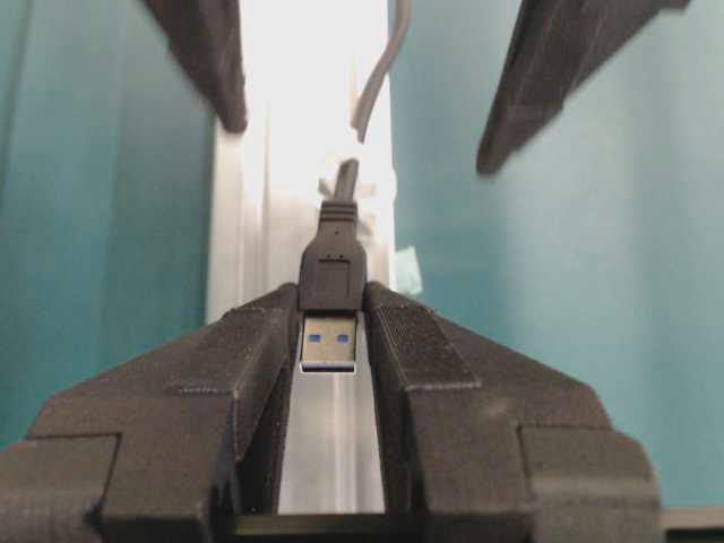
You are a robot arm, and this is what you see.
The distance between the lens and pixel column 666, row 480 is 233 mm.
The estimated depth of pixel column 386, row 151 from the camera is 264 mm.
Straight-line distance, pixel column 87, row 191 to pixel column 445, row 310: 141 mm.
